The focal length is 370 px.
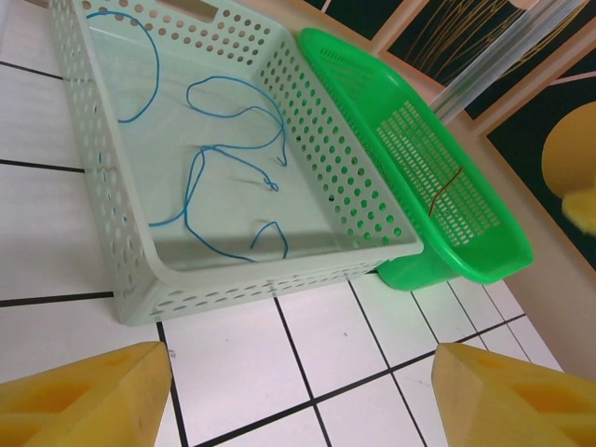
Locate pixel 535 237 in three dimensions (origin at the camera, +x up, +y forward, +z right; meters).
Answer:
(-0.020, 0.647, 0.423)

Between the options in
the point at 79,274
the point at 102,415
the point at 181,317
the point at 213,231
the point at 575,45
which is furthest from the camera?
the point at 575,45

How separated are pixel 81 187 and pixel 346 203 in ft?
0.807

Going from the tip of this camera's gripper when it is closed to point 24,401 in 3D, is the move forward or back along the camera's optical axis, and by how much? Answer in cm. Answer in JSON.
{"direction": "back", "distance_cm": 2.8}

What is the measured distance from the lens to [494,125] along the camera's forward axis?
708mm

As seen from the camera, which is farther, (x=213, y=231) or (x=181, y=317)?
(x=213, y=231)

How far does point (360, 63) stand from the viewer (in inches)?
21.80

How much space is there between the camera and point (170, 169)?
1.034ft

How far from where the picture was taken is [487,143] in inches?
28.14

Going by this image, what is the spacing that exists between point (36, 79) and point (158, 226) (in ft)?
0.514

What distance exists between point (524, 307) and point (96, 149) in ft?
2.321

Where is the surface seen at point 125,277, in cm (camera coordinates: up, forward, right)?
(-2.9, 20.5, -9.6)

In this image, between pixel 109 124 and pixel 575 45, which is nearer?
pixel 109 124

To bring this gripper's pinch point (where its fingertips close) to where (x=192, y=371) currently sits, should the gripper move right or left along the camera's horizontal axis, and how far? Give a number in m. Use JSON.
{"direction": "left", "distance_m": 0.067}

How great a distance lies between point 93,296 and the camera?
8.72 inches

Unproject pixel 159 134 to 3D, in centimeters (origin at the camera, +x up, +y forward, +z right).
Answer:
(8.2, 33.2, -12.4)

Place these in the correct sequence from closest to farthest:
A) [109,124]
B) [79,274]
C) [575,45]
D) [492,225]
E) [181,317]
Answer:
[109,124] → [79,274] → [181,317] → [492,225] → [575,45]

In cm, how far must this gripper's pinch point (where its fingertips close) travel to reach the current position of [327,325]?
23.6

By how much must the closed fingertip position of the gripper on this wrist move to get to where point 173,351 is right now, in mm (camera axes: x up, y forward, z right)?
(-45, 137, -79)

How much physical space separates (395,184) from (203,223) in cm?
17.9

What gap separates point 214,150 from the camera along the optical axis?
36.5 cm

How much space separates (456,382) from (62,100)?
33.5 centimetres

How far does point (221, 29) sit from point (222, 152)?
16.2cm

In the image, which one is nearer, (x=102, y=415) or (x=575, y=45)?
(x=102, y=415)

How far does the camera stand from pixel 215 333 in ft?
0.838

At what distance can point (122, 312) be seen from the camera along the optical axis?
0.705ft

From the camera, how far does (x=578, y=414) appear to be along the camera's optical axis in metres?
0.060
